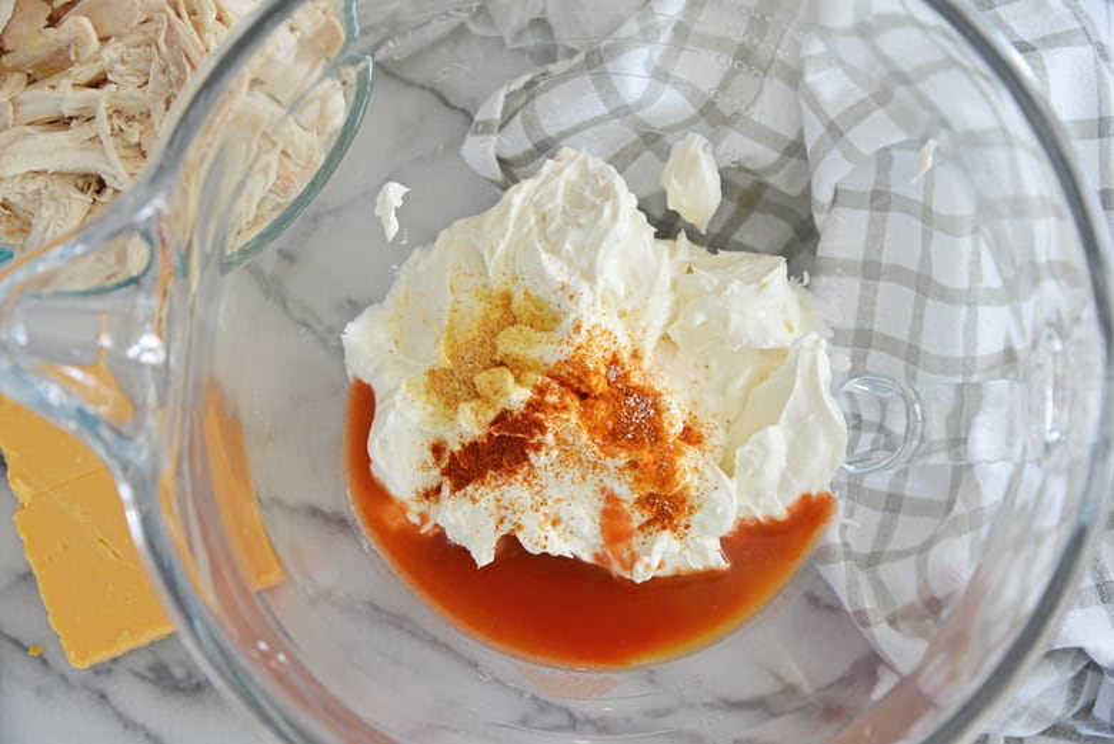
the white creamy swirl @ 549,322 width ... 126 mm
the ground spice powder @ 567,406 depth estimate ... 435 mm
